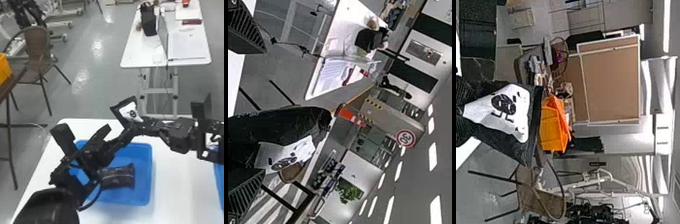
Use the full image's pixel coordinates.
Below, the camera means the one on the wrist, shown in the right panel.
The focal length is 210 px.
The camera's distance to the black packet at pixel x=501, y=112 comes out to 0.5 ft.
The range from the camera to pixel x=602, y=216 is 8.9 ft.
Between pixel x=621, y=138 and pixel x=644, y=96, the one lying at greater depth is pixel x=621, y=138.
Relative to the camera, pixel x=586, y=74 sits at a depth of 11.2 ft.
